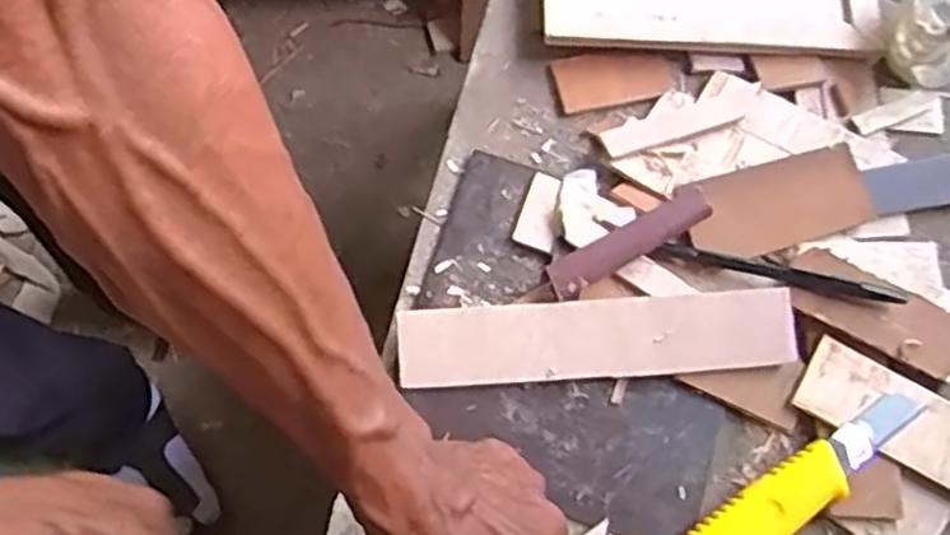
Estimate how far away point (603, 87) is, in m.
0.533
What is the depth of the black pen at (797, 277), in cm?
47.4
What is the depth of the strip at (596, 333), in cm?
46.3
